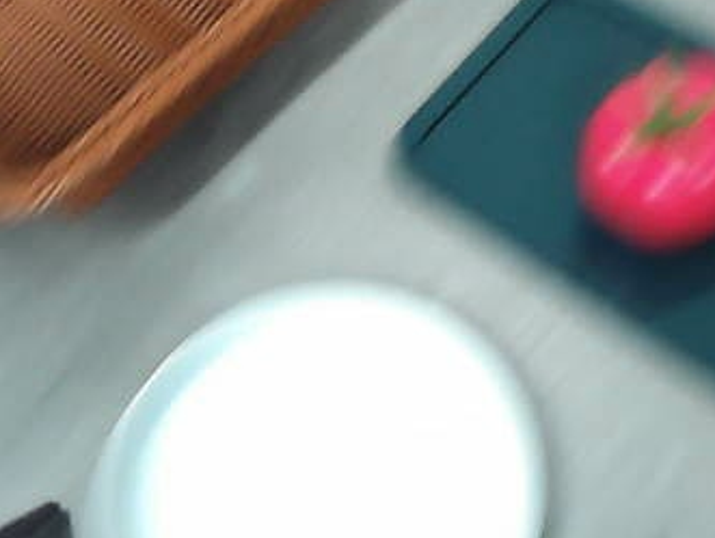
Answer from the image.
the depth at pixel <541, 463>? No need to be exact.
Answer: 0.41 m
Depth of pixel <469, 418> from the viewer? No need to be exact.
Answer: 0.42 m
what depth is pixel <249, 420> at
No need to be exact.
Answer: 0.44 m
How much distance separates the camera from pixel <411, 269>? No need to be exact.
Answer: 0.46 m
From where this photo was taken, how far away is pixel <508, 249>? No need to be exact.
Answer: 0.46 m
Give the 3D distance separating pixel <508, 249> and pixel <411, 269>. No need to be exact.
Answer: 0.05 m
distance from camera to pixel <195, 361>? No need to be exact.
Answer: 0.45 m
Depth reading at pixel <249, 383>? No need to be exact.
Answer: 0.45 m
